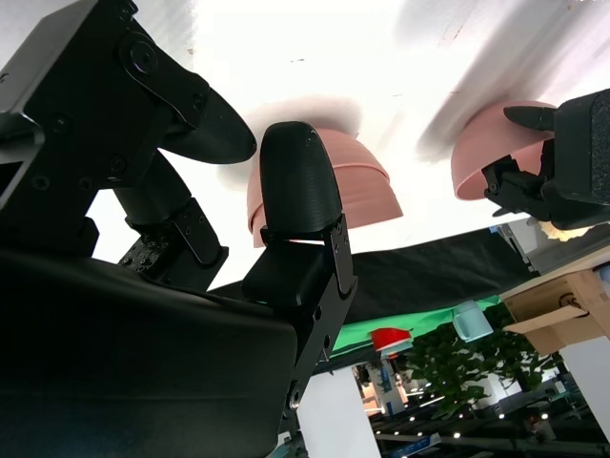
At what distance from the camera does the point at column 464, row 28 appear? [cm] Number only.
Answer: 26.2
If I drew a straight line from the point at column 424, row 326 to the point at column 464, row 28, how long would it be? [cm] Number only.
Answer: 90.7
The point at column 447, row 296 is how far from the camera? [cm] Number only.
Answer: 92.4
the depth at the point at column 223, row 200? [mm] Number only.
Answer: 368
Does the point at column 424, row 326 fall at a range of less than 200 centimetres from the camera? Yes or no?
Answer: yes
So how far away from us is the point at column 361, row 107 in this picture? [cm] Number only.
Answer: 30.5
